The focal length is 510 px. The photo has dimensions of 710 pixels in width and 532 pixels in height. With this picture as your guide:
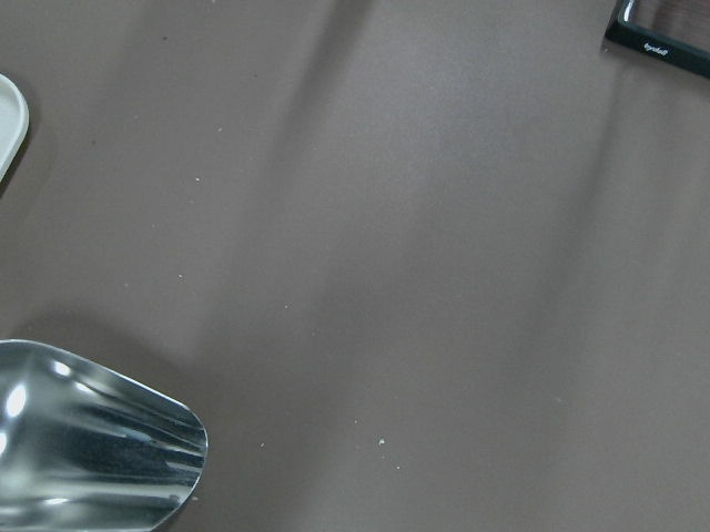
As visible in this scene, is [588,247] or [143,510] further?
[588,247]

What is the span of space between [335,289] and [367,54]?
0.534ft

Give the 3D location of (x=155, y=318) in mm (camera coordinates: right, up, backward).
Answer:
(-125, -34, -320)

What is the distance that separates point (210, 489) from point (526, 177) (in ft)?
0.90

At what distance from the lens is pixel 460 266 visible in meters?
0.33

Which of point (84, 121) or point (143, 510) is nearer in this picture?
point (143, 510)

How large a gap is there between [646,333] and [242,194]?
269 mm

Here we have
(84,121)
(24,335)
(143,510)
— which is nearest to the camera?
(143,510)

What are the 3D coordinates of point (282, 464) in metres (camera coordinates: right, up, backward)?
(-0.044, -0.119, -0.305)

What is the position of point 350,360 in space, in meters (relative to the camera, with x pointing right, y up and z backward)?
(-0.004, -0.059, -0.315)

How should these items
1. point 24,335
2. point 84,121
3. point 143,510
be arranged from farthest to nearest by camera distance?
point 84,121, point 24,335, point 143,510

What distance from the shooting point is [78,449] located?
0.967 feet

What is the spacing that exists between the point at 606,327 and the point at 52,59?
0.41 m

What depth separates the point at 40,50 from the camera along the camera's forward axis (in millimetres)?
351

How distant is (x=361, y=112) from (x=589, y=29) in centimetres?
16.9

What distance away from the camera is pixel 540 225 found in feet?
1.08

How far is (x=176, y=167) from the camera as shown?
0.34 m

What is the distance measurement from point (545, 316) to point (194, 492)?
23.7 cm

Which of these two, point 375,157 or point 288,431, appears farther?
point 375,157

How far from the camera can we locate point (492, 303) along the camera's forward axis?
32.1cm

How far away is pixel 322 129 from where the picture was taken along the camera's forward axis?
1.117ft

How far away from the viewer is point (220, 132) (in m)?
0.34

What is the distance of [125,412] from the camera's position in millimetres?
298
